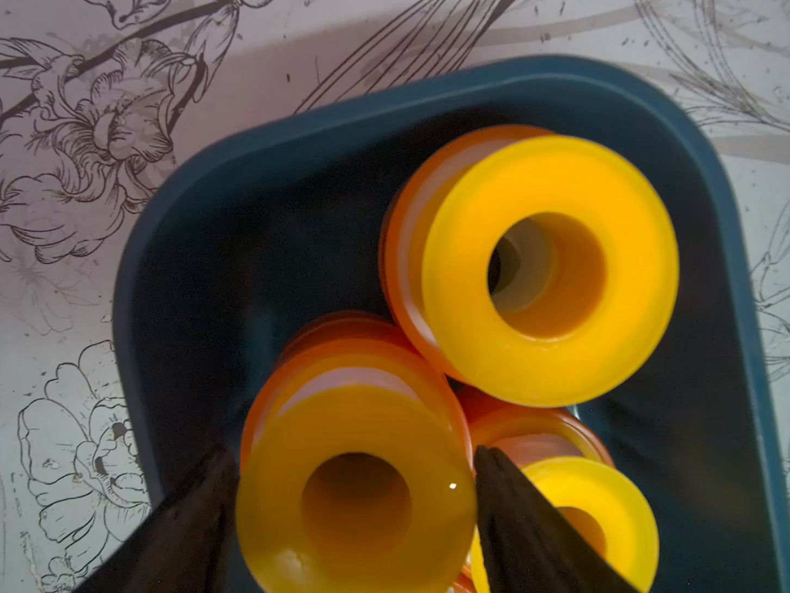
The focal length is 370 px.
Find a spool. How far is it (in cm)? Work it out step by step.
Position in the image: (547, 341)
Edges: (533, 405), (560, 136)
Span in the image = √((560 - 533)² + (405 - 136)²) = 270 px
True span ≈ 5.9 cm
Distance from the camera = focal length · true span / span in the image = 370 · 5.9 / 270 = 8.1 cm
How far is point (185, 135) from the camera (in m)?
0.163
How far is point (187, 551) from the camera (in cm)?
6.5
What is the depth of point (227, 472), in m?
0.085
